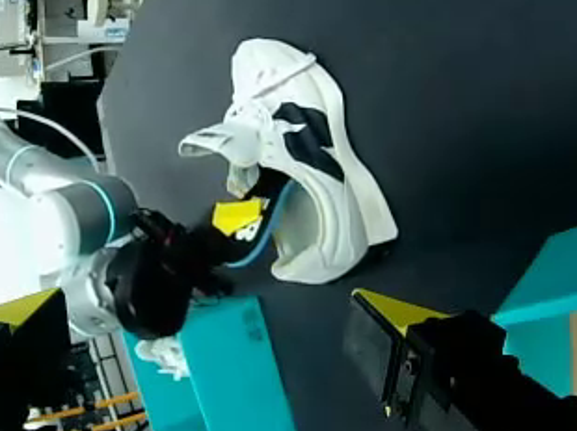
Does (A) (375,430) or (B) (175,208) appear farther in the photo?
(B) (175,208)

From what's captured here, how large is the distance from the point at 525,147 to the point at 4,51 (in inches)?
148.84

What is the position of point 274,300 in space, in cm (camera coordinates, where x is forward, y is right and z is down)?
(56.6, -1.7, 12.4)

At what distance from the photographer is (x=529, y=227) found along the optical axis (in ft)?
0.92

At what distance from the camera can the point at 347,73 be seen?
389 millimetres

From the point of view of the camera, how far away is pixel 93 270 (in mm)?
392

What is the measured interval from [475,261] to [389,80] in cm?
18.5

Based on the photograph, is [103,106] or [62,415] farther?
[62,415]

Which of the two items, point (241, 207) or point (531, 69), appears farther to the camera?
point (241, 207)

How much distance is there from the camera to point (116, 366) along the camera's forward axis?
296.5 centimetres

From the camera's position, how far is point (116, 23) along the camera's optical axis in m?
2.58

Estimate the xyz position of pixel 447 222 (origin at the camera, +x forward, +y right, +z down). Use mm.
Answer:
(340, 146, 10)

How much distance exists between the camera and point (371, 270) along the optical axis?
420mm

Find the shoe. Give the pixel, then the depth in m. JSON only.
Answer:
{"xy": [306, 158], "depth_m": 0.355}

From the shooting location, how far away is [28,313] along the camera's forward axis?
0.08 meters

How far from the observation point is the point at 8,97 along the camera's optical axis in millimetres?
2719

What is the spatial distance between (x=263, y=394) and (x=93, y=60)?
3.50 meters

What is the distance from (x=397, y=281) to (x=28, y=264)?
316.7 cm
